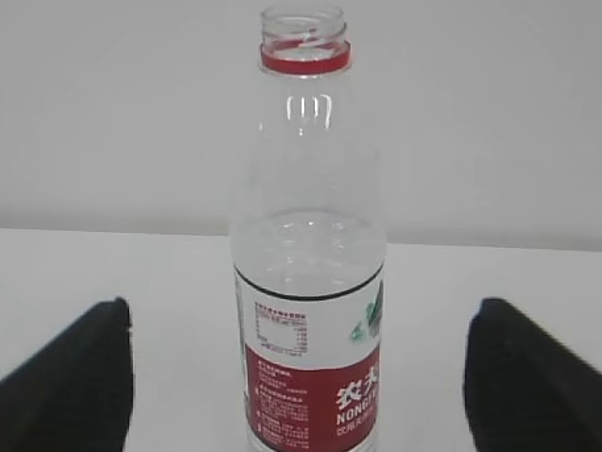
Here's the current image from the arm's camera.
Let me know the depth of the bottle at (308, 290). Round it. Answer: 10 inches
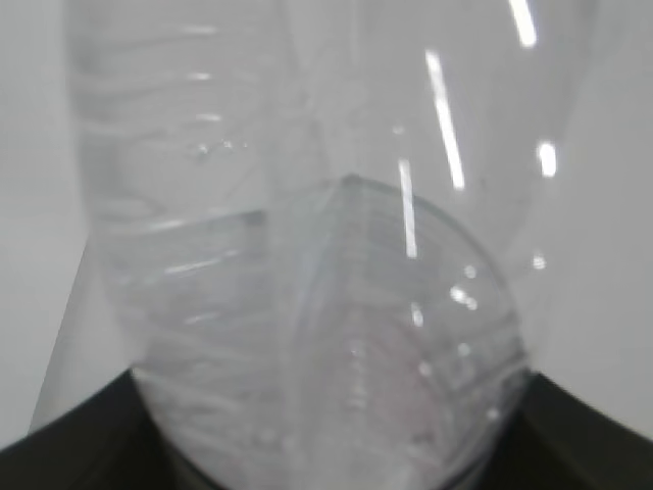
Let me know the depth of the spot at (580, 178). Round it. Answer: 14 inches
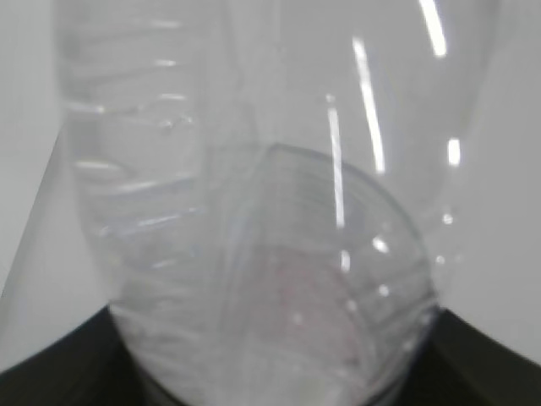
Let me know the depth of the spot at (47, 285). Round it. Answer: 17 inches
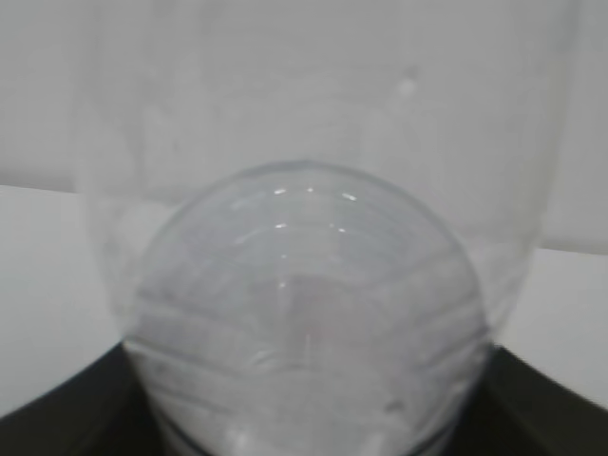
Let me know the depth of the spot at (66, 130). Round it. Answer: 16 inches
